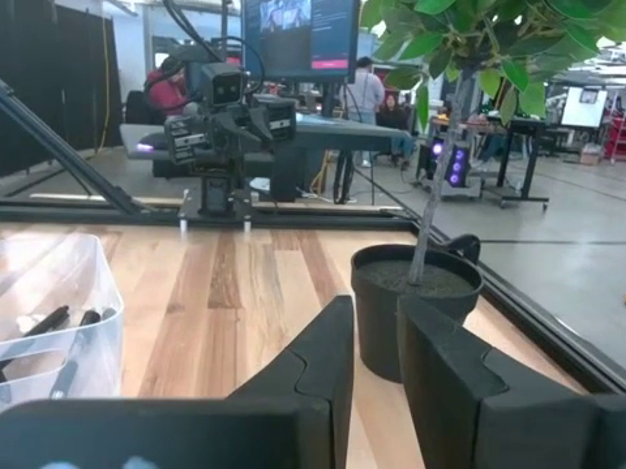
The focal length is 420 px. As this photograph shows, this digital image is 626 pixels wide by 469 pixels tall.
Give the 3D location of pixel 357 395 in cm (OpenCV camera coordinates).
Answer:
(3.9, 13.9, 36.3)

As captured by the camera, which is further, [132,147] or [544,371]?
[132,147]

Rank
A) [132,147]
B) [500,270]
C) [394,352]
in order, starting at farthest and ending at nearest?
[500,270]
[132,147]
[394,352]

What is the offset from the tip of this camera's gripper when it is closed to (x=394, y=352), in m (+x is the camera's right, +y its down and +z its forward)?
(0.057, 0.086, 0.267)

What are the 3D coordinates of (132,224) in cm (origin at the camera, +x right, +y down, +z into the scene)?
(-30.4, -1.6, 73.0)

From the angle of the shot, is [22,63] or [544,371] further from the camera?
[22,63]

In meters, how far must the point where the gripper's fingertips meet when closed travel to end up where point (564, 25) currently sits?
0.257

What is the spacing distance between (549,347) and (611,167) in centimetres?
688.4

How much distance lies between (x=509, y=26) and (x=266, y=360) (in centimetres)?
33.5

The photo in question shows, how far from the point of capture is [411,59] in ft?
0.945

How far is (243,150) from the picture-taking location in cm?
55.2

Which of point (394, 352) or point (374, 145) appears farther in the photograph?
point (374, 145)

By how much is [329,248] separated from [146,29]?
5.122 metres

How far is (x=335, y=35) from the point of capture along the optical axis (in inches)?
42.54

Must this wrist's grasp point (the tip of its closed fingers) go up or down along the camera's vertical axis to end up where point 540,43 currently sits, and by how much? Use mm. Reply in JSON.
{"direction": "up", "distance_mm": 144}

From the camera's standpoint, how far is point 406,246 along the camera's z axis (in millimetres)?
437

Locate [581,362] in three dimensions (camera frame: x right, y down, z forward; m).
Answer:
(0.266, 0.127, 0.404)

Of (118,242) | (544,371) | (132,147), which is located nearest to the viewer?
(544,371)

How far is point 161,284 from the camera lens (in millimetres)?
533

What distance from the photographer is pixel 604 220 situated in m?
4.765

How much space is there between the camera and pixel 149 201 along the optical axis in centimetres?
85.1

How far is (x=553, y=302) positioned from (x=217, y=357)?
2.868 meters

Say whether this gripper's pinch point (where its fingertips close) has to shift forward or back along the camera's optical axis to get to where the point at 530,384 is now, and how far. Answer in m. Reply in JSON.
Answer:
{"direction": "back", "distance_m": 0.049}

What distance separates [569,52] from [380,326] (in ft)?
0.818

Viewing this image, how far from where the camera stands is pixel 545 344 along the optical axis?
447 mm

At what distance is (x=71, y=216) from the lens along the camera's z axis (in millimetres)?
705

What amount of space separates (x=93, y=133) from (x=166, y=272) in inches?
205.13
